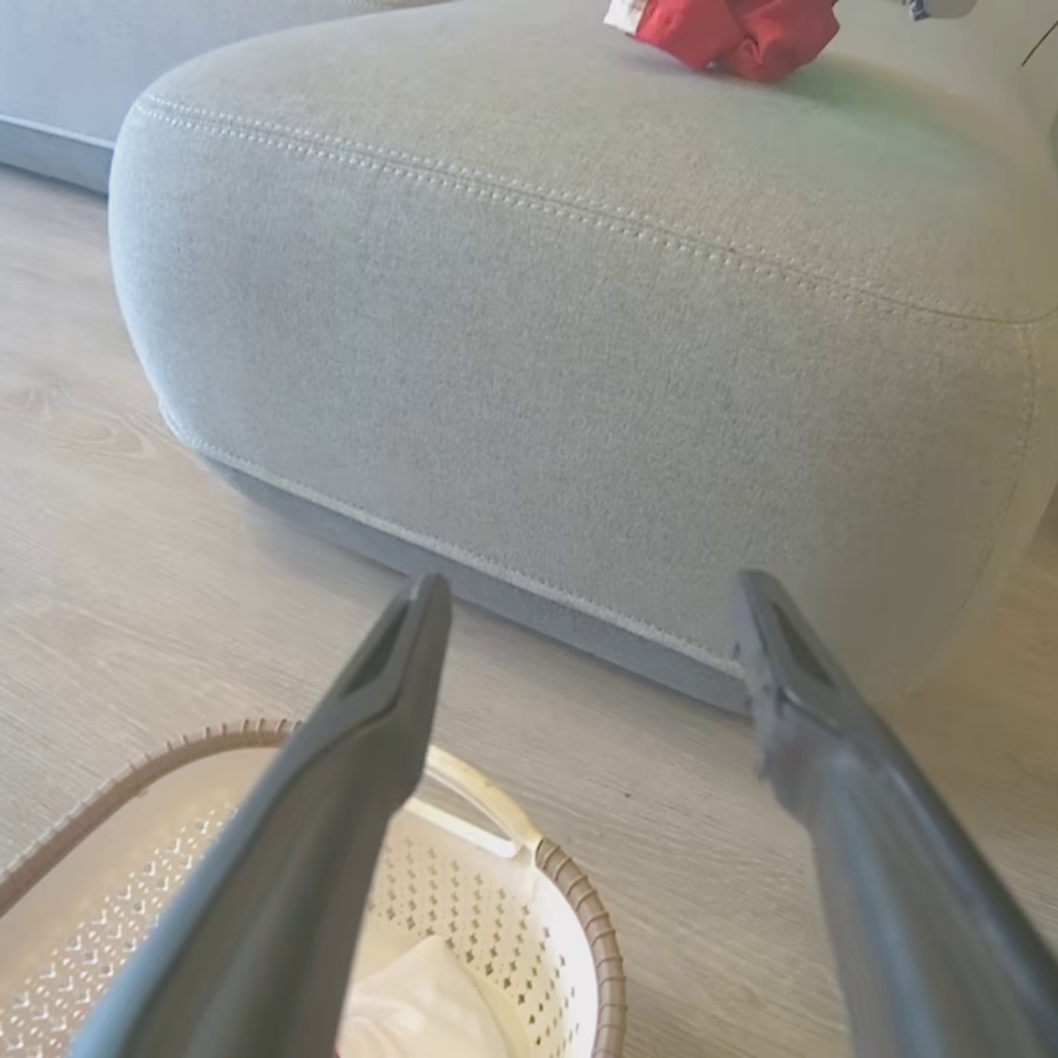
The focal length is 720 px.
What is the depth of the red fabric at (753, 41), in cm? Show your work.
Actual size: about 10.0 cm
Opposite edges: (645, 41), (828, 41)
Apparent size = 828 - 645 = 183 px
Distance = focal length * actual size / apparent size = 720 * 10.0 / 183 = 39.3 cm
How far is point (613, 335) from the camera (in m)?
0.330
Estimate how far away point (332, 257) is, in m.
0.368
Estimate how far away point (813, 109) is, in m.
0.386
